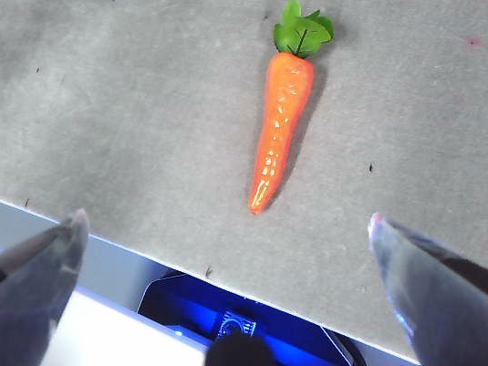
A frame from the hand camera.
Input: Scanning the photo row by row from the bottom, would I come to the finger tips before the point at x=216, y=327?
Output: No.
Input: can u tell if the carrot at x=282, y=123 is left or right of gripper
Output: Right.
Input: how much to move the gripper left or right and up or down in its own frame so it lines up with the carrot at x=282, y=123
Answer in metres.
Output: Right by 0.04m, down by 0.04m.
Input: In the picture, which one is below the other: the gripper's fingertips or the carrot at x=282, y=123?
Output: The gripper's fingertips.
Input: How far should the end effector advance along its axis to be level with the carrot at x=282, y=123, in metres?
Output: 0.22m.
